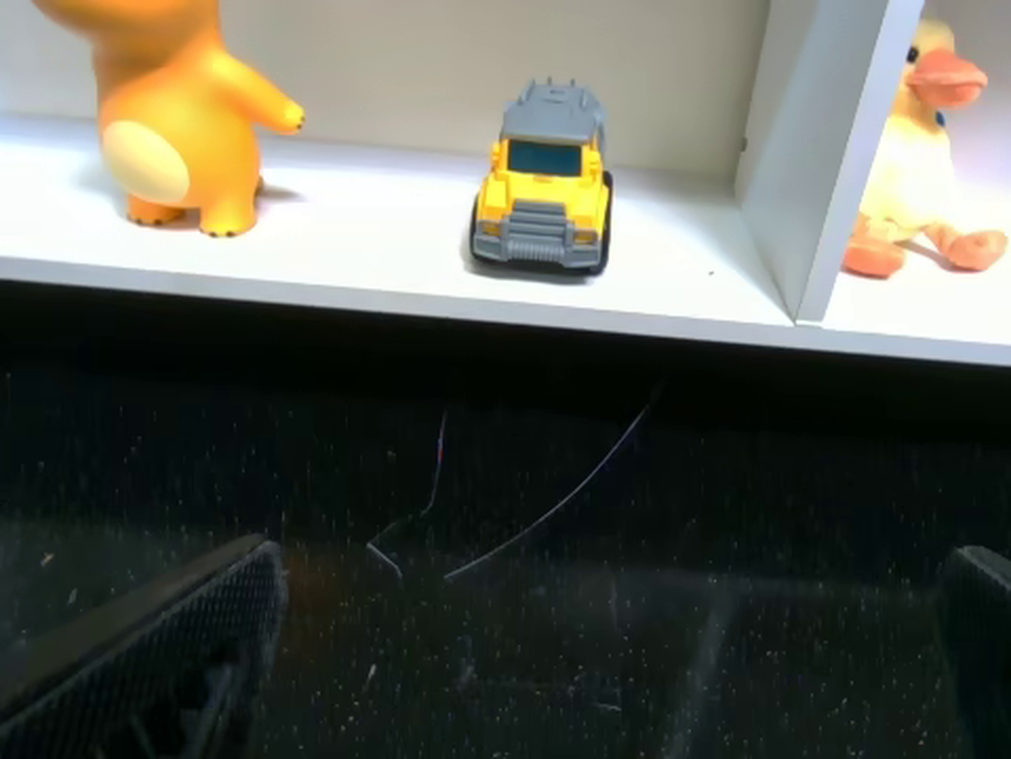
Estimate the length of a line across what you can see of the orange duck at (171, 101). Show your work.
True size ≈ 6.8 cm
Endpoints: (100, 133), (248, 68)
Size in the image = √((248 - 100)² + (133 - 68)²) = 162 px
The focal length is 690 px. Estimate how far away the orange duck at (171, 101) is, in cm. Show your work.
Distance from the camera = focal length · true size / size in the image = 690 · 6.8 / 162 = 29.0 cm
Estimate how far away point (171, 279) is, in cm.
29.5
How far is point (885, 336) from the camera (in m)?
0.293
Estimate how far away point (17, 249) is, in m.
0.298
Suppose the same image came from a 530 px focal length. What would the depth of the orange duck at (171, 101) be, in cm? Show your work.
Distance from the camera = focal length · true size / size in the image = 530 · 6.8 / 162 = 22.2 cm
